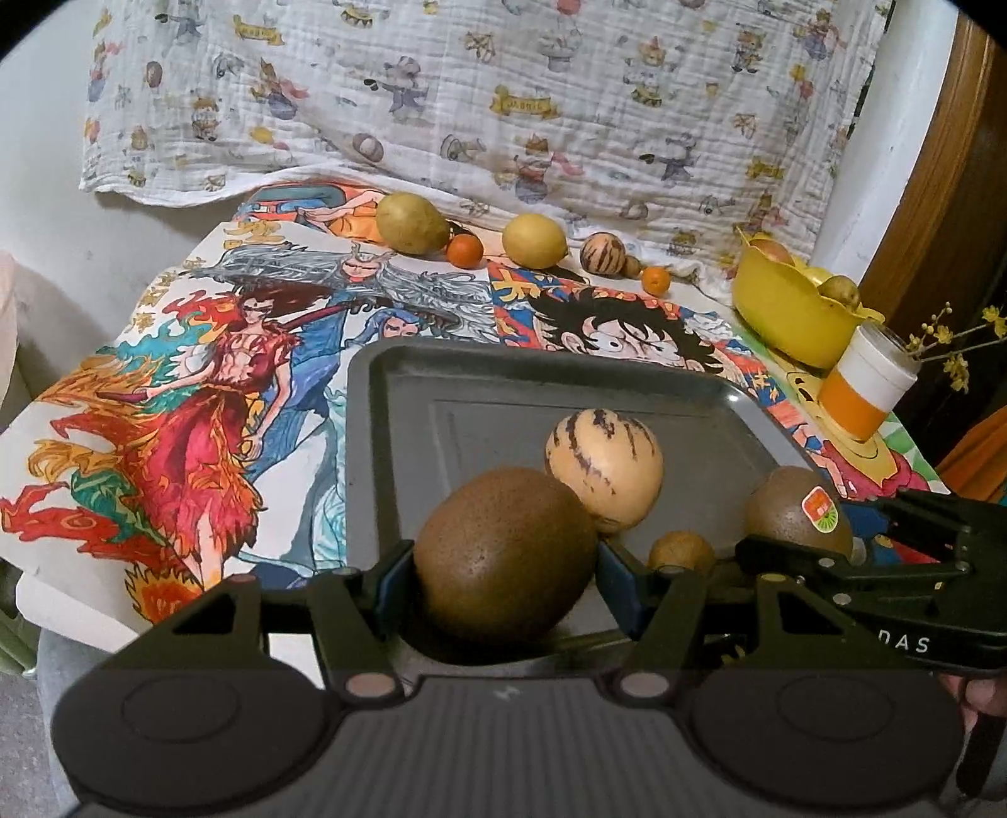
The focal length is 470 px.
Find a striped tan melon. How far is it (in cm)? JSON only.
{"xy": [605, 469], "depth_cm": 18.6}
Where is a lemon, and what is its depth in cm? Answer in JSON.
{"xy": [535, 241], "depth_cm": 41.2}
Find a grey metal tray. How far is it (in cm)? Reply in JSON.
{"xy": [630, 391], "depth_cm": 31.8}
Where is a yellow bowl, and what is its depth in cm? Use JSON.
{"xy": [787, 309], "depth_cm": 42.5}
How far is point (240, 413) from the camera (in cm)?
20.8
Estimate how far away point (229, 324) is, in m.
0.238
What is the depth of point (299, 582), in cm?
16.1
